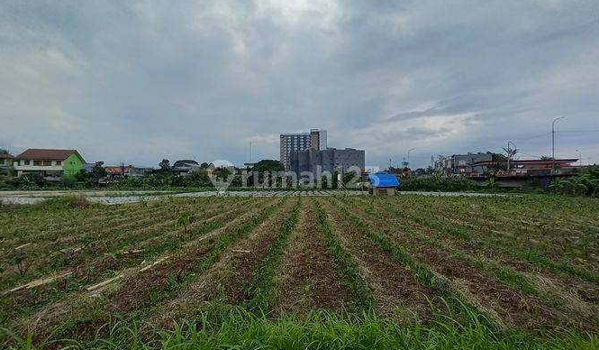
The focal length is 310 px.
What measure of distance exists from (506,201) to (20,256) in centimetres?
2229

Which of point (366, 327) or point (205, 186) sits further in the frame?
point (205, 186)

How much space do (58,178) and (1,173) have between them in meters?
10.0

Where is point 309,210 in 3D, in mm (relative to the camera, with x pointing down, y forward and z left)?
(1658, 14126, -451)

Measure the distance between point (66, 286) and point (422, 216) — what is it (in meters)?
11.2

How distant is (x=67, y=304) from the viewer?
146 inches

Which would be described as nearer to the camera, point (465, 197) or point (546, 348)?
point (546, 348)

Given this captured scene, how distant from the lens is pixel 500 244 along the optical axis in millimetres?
7291

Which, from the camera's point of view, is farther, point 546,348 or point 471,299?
point 471,299

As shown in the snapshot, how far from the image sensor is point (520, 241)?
7649 mm

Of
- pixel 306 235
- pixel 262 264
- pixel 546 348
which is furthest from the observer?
pixel 306 235

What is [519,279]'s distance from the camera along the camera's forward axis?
186 inches

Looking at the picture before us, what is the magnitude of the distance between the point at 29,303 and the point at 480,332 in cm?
496

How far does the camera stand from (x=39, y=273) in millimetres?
4914

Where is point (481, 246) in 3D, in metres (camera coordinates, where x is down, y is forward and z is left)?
(1.62, 6.95, -4.10)

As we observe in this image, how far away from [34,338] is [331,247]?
489 centimetres

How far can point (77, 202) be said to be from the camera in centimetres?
1448

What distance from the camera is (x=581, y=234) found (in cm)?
848

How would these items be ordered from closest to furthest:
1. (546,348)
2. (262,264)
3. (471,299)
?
(546,348) < (471,299) < (262,264)

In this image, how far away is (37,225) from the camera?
943cm

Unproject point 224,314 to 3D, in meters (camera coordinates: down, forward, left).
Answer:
(1.53, 3.33, 0.82)

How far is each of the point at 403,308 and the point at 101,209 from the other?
14.7 meters

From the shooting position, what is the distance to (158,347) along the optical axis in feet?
9.27
